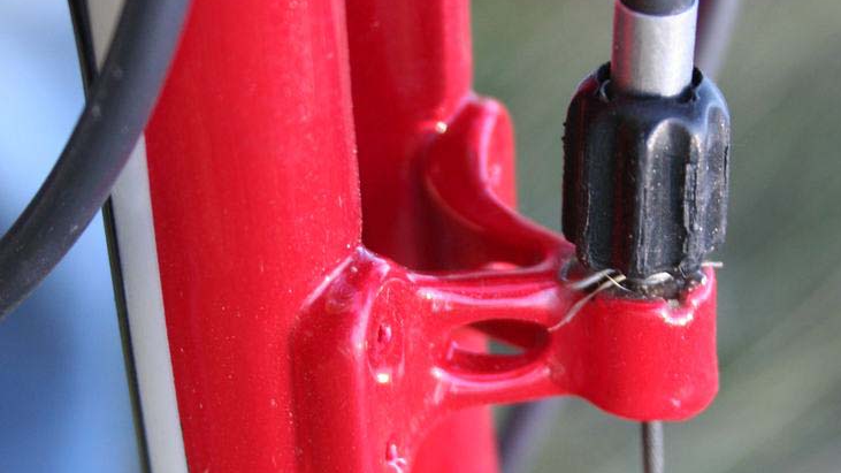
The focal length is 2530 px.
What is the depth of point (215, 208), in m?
0.167
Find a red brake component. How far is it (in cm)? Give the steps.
Pixel: (467, 302)
Edges: (297, 373), (712, 272)
Size in the image = sqrt((712 - 297)^2 + (373 - 272)^2) = 427 px
Physical size ≈ 3.0 cm
Distance from the camera = focal length * physical size / size in the image = 2530 * 3.0 / 427 = 17.8 cm
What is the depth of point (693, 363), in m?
0.174
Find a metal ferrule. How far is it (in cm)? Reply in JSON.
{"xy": [654, 50], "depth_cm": 16.0}
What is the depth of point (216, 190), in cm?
16.6
